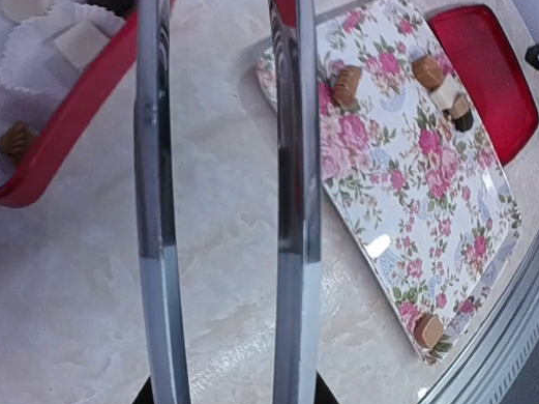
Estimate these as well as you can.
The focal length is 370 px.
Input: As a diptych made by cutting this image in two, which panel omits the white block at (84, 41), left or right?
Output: right
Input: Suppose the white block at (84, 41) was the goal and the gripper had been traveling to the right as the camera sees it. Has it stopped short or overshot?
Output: overshot
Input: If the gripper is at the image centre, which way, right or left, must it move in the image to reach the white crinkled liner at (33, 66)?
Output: left
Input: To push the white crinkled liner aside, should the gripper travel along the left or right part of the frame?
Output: left
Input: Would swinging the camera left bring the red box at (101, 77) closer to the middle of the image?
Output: yes
